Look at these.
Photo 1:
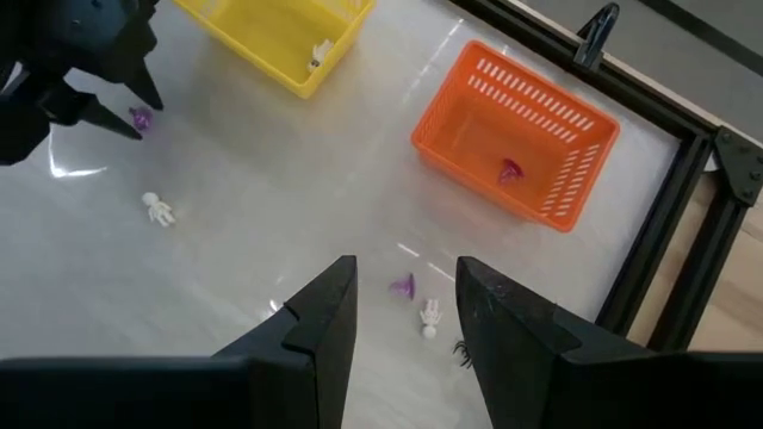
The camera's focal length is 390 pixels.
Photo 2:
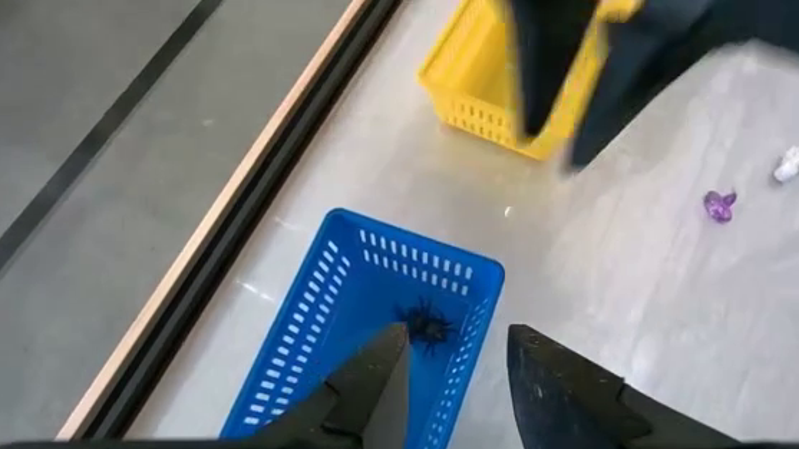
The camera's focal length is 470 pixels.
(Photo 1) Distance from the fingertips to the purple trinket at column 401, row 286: 251 mm.
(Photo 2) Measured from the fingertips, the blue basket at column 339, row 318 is 217 mm away.
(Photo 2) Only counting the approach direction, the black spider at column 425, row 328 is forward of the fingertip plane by 181 mm.
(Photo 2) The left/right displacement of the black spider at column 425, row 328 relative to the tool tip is 5 mm to the left.
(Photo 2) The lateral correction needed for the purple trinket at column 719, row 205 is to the right.
